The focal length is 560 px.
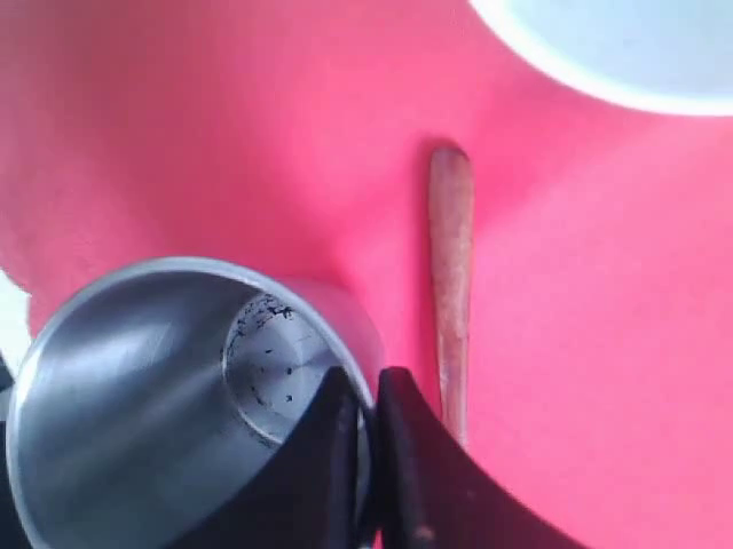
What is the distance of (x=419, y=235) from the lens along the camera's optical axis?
18.5cm

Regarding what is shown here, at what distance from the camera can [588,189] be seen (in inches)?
6.82

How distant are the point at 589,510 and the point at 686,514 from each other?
0.028 meters

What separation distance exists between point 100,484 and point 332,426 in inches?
2.71

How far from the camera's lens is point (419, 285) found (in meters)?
0.185

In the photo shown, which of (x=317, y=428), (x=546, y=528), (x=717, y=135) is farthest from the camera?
(x=717, y=135)

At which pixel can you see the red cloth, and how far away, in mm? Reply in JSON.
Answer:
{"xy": [172, 114], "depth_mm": 203}

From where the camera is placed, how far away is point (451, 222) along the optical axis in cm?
17.8

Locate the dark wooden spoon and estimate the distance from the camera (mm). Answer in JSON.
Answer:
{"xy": [450, 263], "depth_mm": 178}

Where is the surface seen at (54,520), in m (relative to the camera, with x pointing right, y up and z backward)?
(-0.062, -0.054, -0.115)

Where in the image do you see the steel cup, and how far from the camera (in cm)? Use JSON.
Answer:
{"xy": [149, 389], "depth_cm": 14.7}

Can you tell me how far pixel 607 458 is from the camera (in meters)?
0.175

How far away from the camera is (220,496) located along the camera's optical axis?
5.75 inches

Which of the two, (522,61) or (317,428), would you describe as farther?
(522,61)

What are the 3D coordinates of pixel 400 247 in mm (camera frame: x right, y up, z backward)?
(12, 2, -187)

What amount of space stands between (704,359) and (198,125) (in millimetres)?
180

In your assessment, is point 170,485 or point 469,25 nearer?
point 170,485

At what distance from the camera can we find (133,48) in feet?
0.674

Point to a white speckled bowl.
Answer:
(619,46)

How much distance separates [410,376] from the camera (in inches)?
4.31
